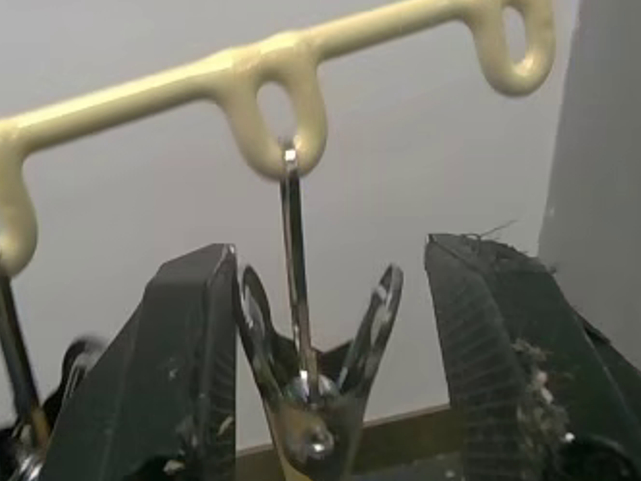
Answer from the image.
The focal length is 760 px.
camera depth of pixel column 595, row 356: 2.9 in.
distance from pixel column 66, row 452 to pixel column 595, row 356: 2.0 in.
farther item, pixel column 180, row 306 vs pixel column 311, row 151: Pixel column 311, row 151.
depth separation pixel column 66, row 452 to pixel column 89, row 118: 1.6 in.
